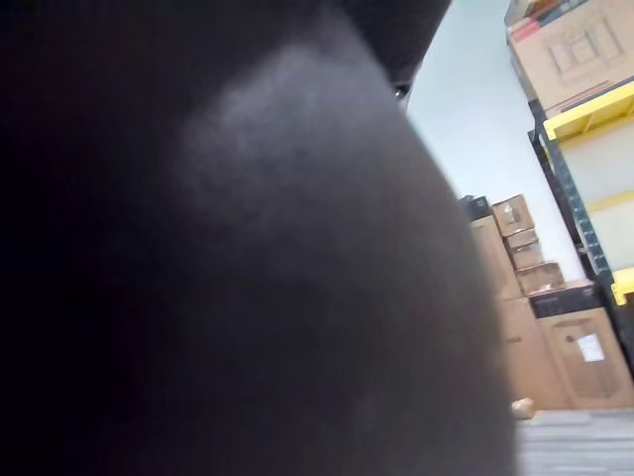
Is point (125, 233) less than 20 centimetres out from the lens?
yes
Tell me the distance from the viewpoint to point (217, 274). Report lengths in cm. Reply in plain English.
Point (217, 274) appears at a camera distance of 8.0 centimetres.
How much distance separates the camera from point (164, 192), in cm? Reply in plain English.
The estimated depth of point (164, 192) from the camera is 7.8 centimetres.
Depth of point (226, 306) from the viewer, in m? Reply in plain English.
Relative to the camera, point (226, 306) sits at a depth of 0.079 metres.
